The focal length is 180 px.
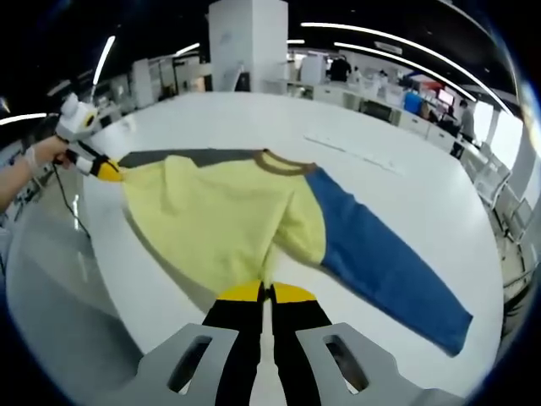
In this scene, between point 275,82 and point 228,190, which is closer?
point 228,190

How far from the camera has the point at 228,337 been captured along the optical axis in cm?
5.6

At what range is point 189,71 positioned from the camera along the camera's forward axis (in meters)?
4.272

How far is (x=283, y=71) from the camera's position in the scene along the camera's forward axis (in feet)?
6.776

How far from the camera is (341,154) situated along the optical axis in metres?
0.421

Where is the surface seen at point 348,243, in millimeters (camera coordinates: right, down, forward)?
(113, 55, 227)

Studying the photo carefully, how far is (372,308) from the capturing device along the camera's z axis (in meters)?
0.158

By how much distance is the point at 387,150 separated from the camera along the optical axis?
18.54 inches

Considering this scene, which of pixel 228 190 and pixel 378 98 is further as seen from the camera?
pixel 378 98

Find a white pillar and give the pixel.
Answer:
[247,46]

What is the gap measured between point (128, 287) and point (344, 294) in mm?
277

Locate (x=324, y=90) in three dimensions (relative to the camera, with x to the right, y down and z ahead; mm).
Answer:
(733, -1458, 1904)

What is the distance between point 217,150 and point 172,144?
0.615ft

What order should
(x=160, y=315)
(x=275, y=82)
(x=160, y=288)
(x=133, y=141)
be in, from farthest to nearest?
1. (x=275, y=82)
2. (x=133, y=141)
3. (x=160, y=288)
4. (x=160, y=315)

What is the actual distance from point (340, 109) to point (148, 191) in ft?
3.159

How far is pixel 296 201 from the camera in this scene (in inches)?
11.26

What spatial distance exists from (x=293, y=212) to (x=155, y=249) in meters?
0.211

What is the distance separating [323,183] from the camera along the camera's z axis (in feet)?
1.060
